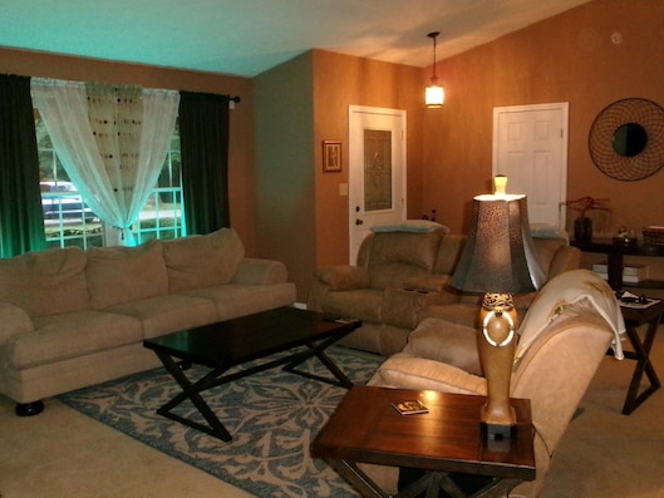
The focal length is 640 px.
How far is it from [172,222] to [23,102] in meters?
1.74

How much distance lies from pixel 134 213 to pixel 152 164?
48 centimetres

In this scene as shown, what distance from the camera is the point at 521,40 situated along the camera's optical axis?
264 inches

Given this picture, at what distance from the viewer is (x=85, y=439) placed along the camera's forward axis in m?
3.45

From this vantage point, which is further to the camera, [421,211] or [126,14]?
[421,211]

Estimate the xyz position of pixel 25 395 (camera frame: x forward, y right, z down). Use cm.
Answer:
(377, -180, 86)

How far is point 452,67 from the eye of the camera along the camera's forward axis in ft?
23.8

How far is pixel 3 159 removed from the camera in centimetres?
476

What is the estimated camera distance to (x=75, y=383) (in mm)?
4001

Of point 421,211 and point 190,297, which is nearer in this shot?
point 190,297

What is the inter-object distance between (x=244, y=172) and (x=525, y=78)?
10.3ft

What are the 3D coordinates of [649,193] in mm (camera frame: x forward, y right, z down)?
(6103, 3039, -529)

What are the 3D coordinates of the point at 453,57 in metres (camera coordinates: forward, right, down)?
(7.23, 1.39, -2.19)

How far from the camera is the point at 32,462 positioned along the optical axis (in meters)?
3.20

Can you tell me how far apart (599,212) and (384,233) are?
2.42 meters

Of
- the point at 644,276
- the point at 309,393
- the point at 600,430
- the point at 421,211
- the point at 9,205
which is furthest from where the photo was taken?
the point at 421,211

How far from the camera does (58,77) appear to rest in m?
5.11

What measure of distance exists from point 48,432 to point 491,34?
5552mm

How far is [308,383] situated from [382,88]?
12.2 feet

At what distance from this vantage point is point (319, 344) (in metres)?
4.40

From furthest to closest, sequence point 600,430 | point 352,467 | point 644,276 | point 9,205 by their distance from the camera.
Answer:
1. point 644,276
2. point 9,205
3. point 600,430
4. point 352,467

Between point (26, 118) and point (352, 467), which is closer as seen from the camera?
point (352, 467)

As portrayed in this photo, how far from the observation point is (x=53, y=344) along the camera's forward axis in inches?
152
